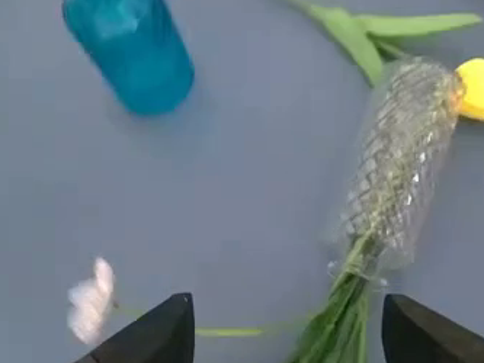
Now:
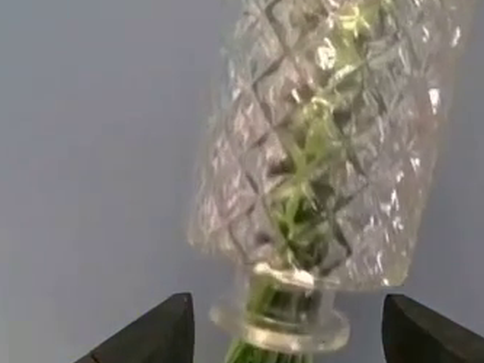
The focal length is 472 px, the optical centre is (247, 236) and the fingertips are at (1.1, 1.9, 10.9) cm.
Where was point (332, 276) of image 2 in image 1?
[380, 259]
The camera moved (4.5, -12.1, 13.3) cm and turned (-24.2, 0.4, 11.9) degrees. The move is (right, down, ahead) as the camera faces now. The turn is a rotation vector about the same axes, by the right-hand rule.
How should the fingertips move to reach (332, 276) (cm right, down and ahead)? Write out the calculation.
Match in image 1: (380, 259)
Lens distortion: small
Without the rotation = (380, 259) rotated by (24.2, -0.4, -11.9) degrees = (368, 21)
Disparity in y = 21 − 276 = -255 px
Pixels from centre = 21 − 236 = -215 px
Depth = (focal length × move down − pixels from centre × move ahead) ÷ disparity = (472 × (-12.1) − (-215) × 13.3) ÷ (-255) = (-5711.2 − (-2859.5)) ÷ (-255) = -2851.7 ÷ (-255) = 11.2 cm
Right of the camera = (x − centre x) × depth ÷ focal length = (332 − 247) × 11.2 ÷ 472 = 2.0 cm
Down from the camera = (y − centre y) × depth ÷ focal length = (276 − 236) × 11.2 ÷ 472 = 0.9 cm
Offset = (right, down, depth) − fingertips = (2.0, 0.9, 11.2) − (1.1, 1.9, 10.9) = (0.9, -1.0, 0.3) cm
Between the fingers? maybe
